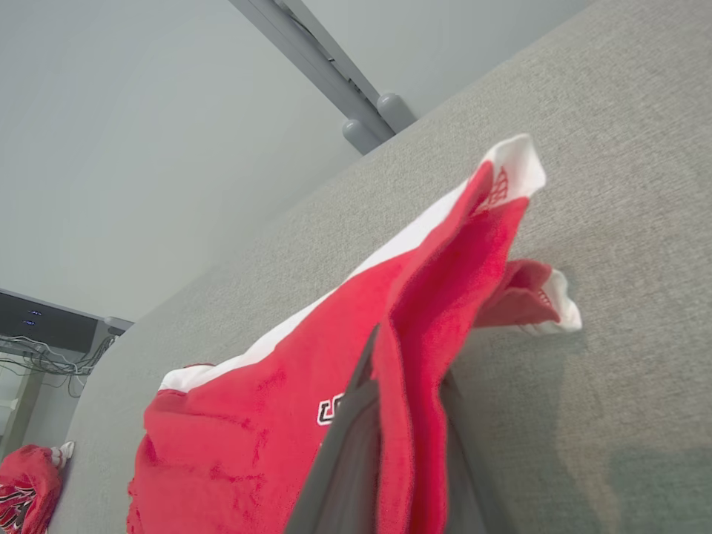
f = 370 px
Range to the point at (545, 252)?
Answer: 15.9 centimetres.
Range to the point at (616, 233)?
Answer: 14.2 centimetres.
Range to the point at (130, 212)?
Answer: 77.1 centimetres.
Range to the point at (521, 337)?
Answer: 14.8 centimetres.
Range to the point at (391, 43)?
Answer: 51.2 centimetres.
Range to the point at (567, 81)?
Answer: 20.2 centimetres.
